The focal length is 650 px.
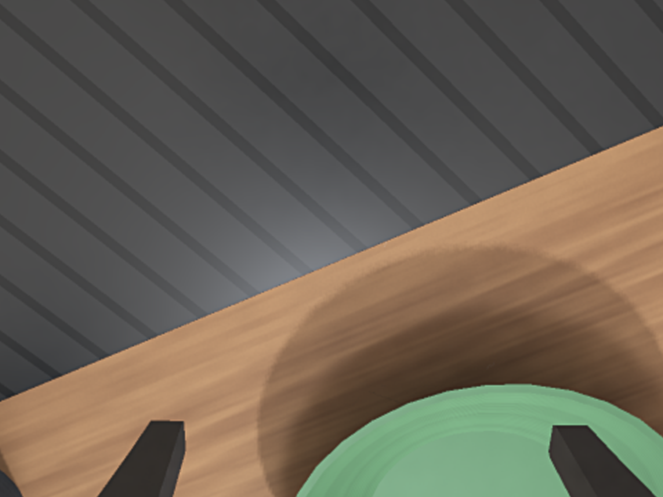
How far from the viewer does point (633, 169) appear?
210mm

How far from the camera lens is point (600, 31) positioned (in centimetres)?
19.5

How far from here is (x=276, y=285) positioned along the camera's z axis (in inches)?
8.71

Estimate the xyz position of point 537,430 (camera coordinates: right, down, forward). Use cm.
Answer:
(7.3, 6.5, 23.5)

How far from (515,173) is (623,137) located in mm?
34

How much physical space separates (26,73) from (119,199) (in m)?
0.046

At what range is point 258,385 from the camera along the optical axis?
0.235 meters

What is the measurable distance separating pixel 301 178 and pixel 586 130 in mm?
89

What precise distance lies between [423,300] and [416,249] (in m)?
0.019

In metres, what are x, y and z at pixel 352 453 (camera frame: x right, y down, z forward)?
(0.007, 0.070, 0.221)

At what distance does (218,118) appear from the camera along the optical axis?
0.659 ft

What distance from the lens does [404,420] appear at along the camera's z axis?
21.6cm

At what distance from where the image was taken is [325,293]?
22.2 centimetres

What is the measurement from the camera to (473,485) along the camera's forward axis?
248mm
